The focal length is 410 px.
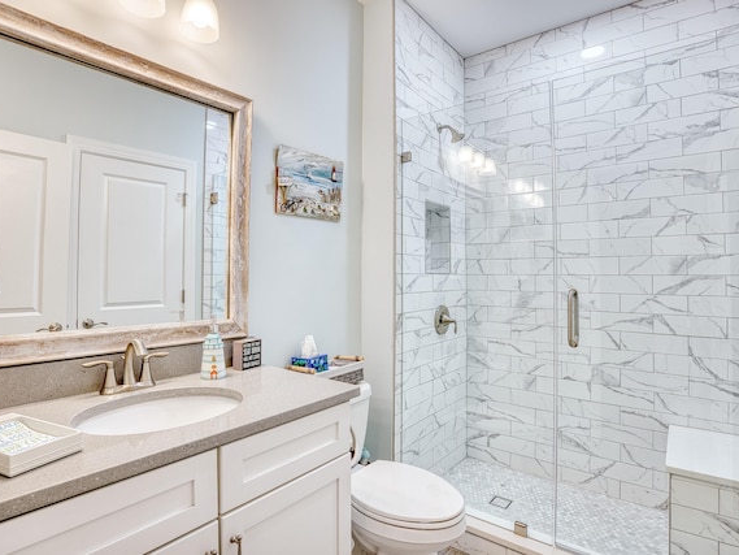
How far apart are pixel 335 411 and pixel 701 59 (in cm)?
251

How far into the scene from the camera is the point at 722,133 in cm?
199

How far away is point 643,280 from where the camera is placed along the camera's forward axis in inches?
86.8

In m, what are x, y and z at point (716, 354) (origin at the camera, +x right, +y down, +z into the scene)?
(1.70, 0.38, 2.00)

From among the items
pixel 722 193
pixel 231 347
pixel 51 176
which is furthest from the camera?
pixel 722 193

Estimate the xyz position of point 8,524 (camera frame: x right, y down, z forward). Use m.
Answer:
(-0.55, 0.38, 0.64)

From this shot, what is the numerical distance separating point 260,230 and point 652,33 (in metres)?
2.40

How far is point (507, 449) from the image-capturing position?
2.55 metres

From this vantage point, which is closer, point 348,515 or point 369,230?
point 348,515

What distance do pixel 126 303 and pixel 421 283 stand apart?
1508 mm

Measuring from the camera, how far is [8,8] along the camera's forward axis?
3.63 feet

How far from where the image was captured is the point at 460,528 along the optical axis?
1457 millimetres

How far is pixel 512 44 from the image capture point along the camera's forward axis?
274cm

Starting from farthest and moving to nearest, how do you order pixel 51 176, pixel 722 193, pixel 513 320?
1. pixel 513 320
2. pixel 722 193
3. pixel 51 176

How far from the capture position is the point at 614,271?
227 centimetres

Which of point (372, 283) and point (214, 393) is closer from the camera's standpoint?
point (214, 393)

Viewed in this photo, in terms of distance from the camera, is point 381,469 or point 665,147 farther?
point 665,147

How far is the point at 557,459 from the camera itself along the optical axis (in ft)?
7.72

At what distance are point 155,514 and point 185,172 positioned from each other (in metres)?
1.10

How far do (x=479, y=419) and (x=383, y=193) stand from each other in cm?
159

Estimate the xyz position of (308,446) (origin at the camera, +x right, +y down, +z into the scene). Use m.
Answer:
(-0.17, 0.47, 1.16)

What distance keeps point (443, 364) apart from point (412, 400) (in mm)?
376

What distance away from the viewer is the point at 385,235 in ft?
7.19
